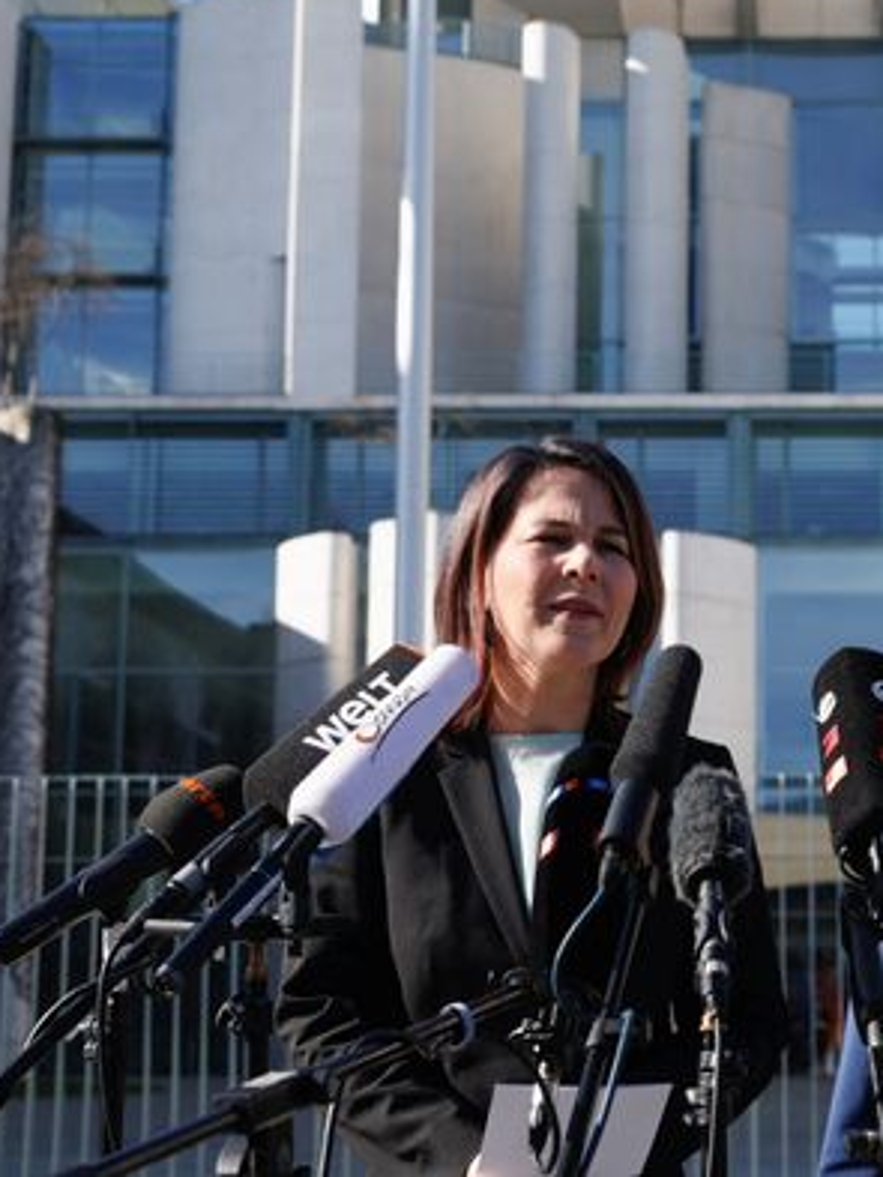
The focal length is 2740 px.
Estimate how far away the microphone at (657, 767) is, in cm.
303.6
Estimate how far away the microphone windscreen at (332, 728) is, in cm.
334.6
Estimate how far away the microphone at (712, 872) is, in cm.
300.6
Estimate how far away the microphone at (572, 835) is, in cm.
342.0
